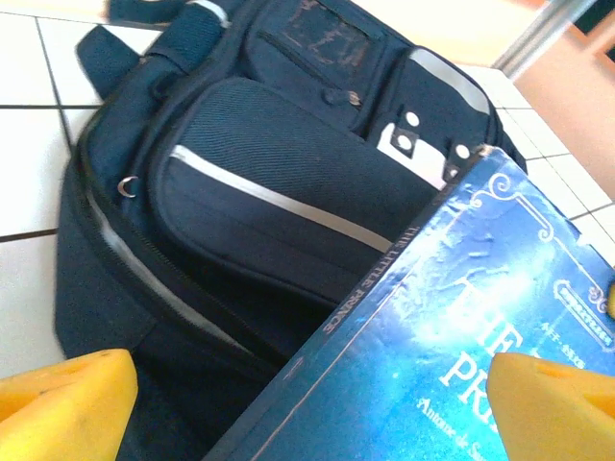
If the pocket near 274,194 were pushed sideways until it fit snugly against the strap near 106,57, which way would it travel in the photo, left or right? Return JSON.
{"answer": "left"}
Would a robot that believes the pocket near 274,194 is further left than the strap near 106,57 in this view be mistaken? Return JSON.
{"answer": "yes"}
